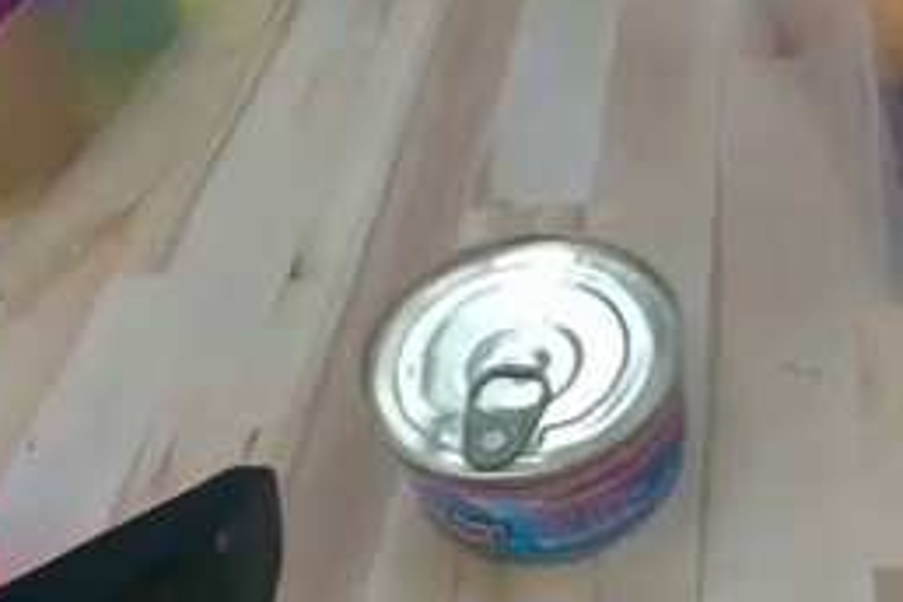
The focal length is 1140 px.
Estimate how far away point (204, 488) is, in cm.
9.8
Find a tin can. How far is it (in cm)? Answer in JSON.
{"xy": [526, 404], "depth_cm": 28.9}
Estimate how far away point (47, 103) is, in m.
0.456
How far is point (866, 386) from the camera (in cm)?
32.7
